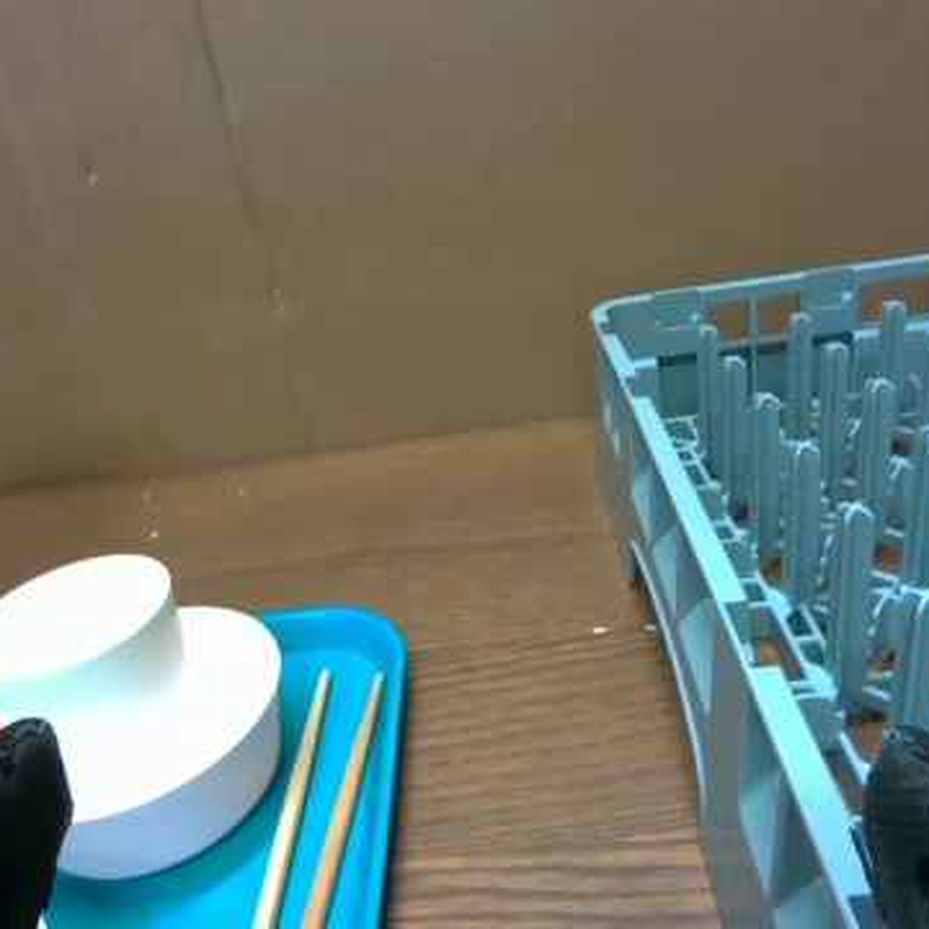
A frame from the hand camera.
Is the target, the teal tray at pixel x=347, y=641, left or right of where the fingers are? Left for the teal tray.
Ignoring left-right and up-down, how far ahead of the fingers along the tool axis is the teal tray, in cm? Around 26.5 centimeters forward.
